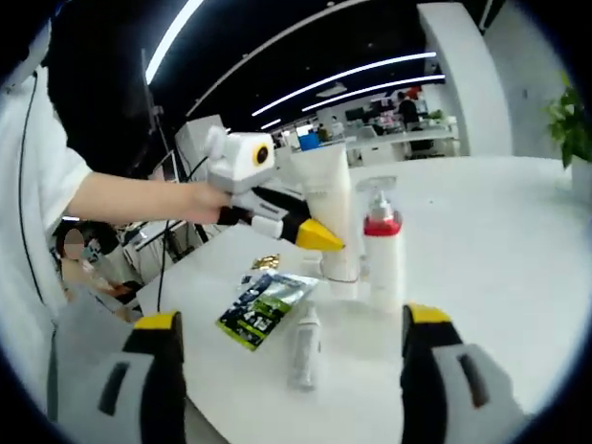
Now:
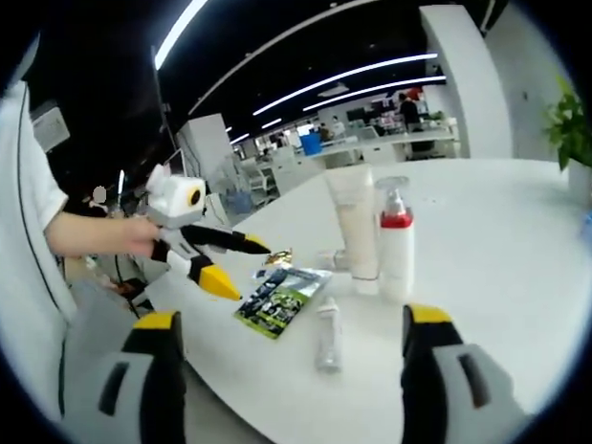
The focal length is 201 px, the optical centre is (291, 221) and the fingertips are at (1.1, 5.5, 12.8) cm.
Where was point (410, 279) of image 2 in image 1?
[399, 290]
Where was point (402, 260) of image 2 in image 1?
[389, 269]
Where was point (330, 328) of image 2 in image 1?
[308, 343]
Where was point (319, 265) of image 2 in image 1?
[305, 272]
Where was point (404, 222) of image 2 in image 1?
[390, 229]
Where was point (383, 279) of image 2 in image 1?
[369, 290]
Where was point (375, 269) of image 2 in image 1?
[354, 270]
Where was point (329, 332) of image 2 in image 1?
[307, 348]
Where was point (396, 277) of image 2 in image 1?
[383, 286]
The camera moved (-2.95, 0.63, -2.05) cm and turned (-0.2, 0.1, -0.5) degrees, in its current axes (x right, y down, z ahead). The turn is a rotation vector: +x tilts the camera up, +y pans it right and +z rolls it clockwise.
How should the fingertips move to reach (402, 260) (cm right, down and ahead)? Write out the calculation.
Same point in image 1: (389, 269)
Lens distortion: too large to triangulate
Depth by eye ≈ 20.7 cm
Right of the camera ≈ 13.0 cm
Down from the camera ≈ 4.6 cm
From the fingertips = (right, down, depth) − fingertips = (13.0, 4.6, 20.7) − (1.1, 5.5, 12.8) = (11.9, -0.9, 7.9) cm
Between the fingers? no
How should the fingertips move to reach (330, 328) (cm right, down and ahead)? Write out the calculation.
Same point in image 1: (308, 343)
Lens distortion: too large to triangulate
Depth by eye ≈ 21.0 cm
Right of the camera ≈ 4.6 cm
Down from the camera ≈ 12.6 cm
From the fingertips = (right, down, depth) − fingertips = (4.6, 12.6, 21.0) − (1.1, 5.5, 12.8) = (3.5, 7.1, 8.2) cm
Between the fingers? no
